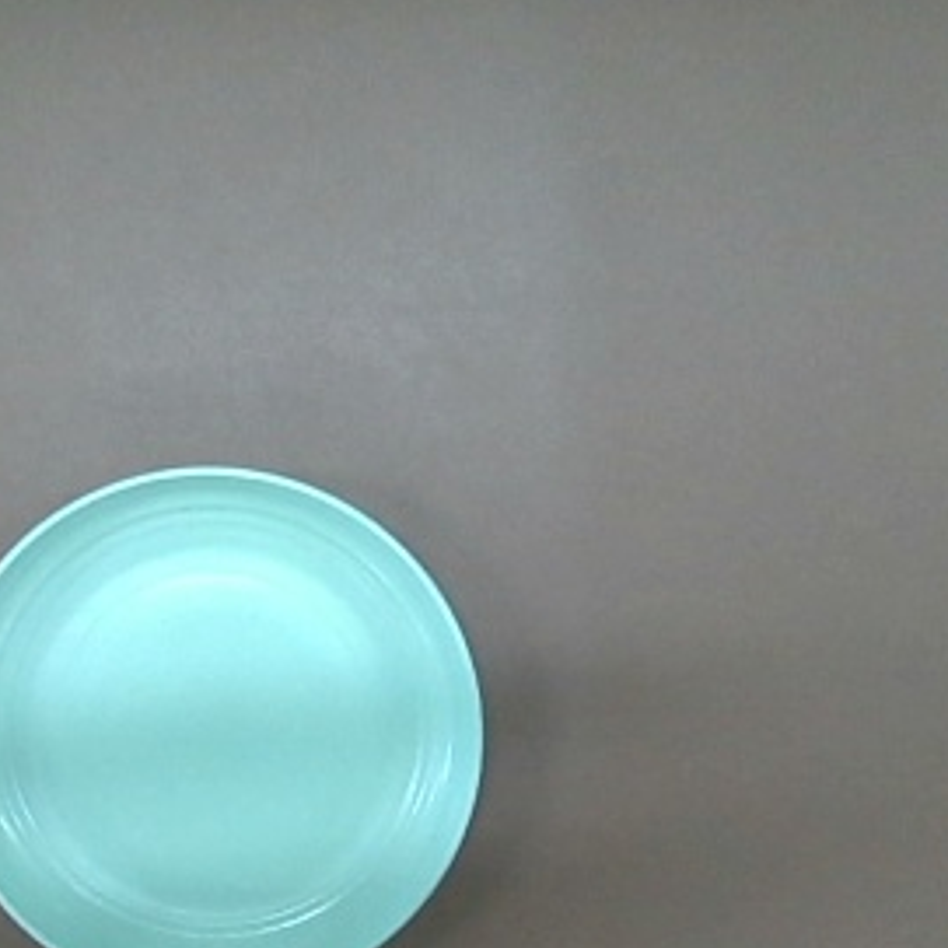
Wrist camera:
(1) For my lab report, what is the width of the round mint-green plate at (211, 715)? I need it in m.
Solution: roughly 0.198 m
